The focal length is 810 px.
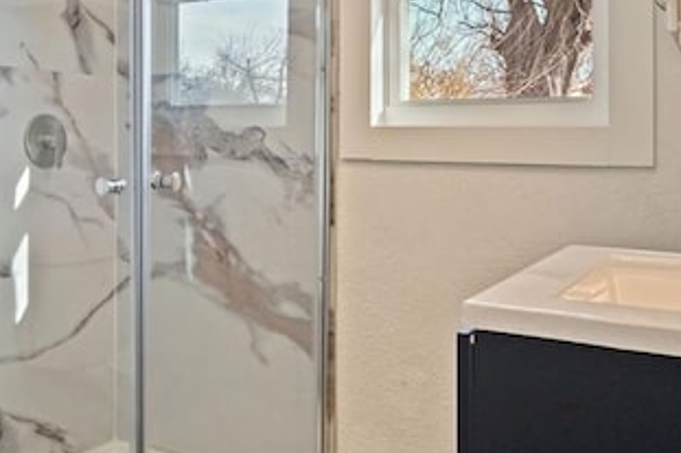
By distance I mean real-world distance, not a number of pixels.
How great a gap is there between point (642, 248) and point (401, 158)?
590 millimetres

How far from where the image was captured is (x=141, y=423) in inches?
72.2

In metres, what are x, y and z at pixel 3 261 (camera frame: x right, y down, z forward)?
(-0.94, 0.10, 2.18)

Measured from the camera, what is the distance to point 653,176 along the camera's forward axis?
189cm

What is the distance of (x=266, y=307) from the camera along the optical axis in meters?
2.24

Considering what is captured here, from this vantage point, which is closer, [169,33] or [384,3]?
[169,33]

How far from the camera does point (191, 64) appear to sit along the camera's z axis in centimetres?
196

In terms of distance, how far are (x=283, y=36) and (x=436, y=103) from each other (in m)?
0.44

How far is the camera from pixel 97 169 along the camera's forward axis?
2095 millimetres

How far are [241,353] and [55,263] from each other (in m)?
0.59

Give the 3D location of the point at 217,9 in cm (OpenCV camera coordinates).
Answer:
(-32, -56, 204)

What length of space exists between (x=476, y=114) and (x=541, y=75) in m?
0.18

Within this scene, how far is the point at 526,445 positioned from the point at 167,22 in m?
1.20

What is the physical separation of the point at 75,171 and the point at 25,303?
0.41 m

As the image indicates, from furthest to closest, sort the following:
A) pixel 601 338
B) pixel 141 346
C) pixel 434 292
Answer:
pixel 434 292 > pixel 141 346 > pixel 601 338

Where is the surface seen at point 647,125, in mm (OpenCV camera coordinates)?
(657, -224, 1872)

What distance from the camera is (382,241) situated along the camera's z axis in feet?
7.20

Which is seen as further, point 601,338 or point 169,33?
point 169,33

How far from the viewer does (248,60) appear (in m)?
2.11

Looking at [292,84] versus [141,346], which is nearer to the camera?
[141,346]

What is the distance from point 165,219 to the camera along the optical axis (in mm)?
1881

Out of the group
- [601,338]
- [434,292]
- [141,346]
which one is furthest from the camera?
[434,292]

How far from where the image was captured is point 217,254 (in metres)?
2.13
